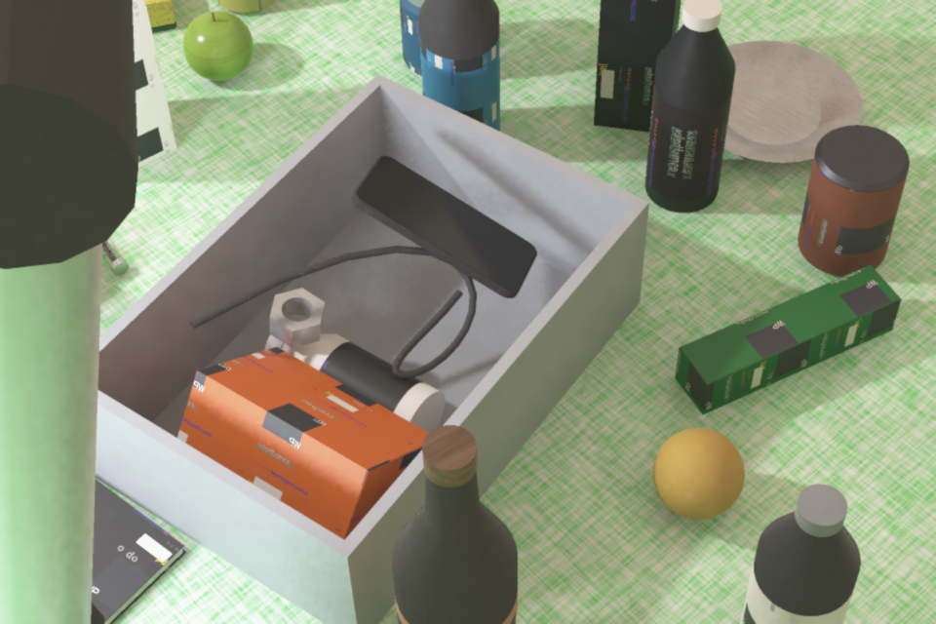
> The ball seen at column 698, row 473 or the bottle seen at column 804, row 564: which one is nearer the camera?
The bottle
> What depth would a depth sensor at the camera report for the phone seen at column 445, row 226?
Approx. 1.28 m
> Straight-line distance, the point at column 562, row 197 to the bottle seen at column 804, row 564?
Approx. 0.41 m
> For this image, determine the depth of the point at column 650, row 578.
Approx. 1.19 m
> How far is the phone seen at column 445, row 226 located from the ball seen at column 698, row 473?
Approx. 0.28 m
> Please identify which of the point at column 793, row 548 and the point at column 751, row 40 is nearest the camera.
The point at column 793, row 548
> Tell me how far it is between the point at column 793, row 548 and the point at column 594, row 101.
Approx. 0.60 m
